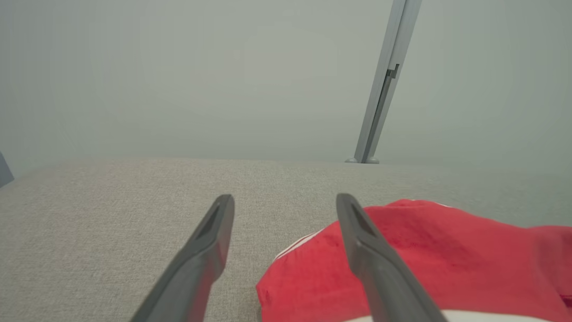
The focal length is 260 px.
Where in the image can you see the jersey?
(481,266)

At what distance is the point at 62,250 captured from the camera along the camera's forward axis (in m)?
0.22

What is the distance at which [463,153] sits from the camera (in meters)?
0.81

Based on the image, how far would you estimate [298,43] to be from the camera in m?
0.62

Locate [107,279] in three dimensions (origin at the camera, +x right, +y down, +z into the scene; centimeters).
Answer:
(-14.3, 9.4, 19.8)

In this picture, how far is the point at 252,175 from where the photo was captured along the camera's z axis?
371 millimetres

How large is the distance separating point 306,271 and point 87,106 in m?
0.70

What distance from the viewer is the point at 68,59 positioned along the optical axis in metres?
0.58

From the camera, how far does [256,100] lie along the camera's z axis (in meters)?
0.67

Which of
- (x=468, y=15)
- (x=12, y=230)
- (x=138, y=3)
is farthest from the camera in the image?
(x=468, y=15)

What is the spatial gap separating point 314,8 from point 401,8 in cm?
20.4

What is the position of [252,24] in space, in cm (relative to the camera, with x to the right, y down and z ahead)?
(-7.4, -29.9, 59.1)

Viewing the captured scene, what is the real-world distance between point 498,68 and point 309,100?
524 millimetres

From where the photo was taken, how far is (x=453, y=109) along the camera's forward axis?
0.74 metres

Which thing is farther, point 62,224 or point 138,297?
point 62,224

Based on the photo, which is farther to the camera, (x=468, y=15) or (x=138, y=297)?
(x=468, y=15)

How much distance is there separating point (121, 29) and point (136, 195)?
1.470 feet

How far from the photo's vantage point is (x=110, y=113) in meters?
0.64
